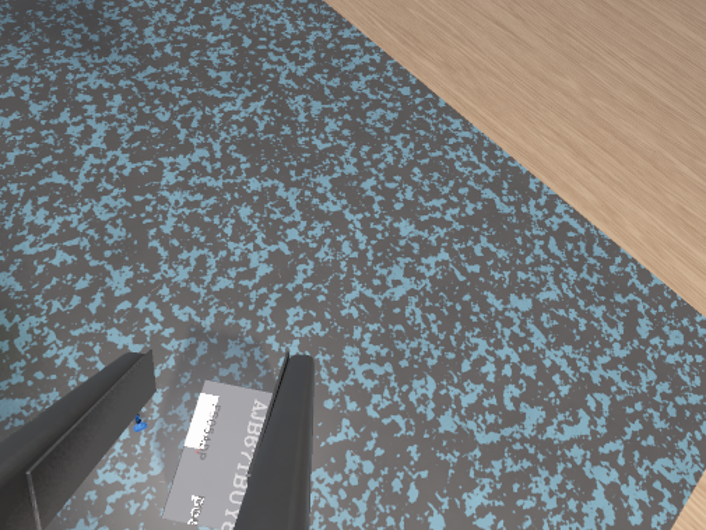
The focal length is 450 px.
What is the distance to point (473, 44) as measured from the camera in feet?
5.579

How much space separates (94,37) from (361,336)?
479 mm

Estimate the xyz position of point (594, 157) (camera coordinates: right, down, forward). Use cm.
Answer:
(81.7, -36.4, 152.5)

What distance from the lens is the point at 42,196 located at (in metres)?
0.440

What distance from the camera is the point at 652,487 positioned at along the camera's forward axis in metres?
0.391

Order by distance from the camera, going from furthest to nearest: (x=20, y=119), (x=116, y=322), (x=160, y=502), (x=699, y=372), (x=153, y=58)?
(x=153, y=58)
(x=20, y=119)
(x=699, y=372)
(x=116, y=322)
(x=160, y=502)

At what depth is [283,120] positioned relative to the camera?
516 millimetres

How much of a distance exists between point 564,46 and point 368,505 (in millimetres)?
1923

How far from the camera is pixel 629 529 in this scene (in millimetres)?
375

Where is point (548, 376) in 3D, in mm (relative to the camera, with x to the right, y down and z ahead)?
(183, 105, 423)

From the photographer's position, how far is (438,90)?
1573mm

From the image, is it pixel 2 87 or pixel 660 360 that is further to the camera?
pixel 2 87

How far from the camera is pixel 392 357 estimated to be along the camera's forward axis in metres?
0.413

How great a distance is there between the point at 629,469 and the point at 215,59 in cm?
61.0

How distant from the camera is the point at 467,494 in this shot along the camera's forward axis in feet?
1.217

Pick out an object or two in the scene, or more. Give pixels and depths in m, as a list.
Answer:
- bolt [140, 424]: 0.356 m
- box [217, 456]: 0.317 m

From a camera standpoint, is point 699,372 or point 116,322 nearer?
point 116,322

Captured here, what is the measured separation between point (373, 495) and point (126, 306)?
0.268 metres
